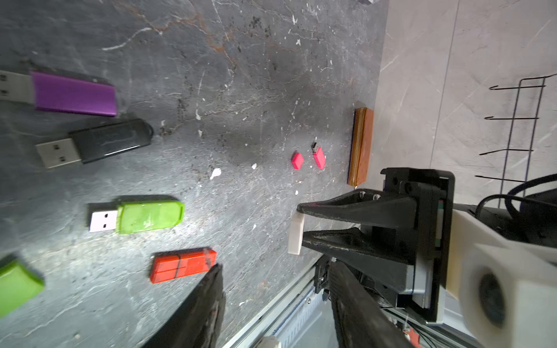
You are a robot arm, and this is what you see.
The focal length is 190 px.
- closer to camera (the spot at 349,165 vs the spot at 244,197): The spot at 244,197.
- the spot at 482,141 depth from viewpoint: 22.1 inches.
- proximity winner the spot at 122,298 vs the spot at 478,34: The spot at 122,298.
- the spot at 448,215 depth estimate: 5.3 inches.
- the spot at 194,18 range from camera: 5.9 inches.
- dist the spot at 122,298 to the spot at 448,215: 9.2 inches.
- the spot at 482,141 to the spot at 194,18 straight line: 30.5 inches.
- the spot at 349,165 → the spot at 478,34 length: 20.4 inches.
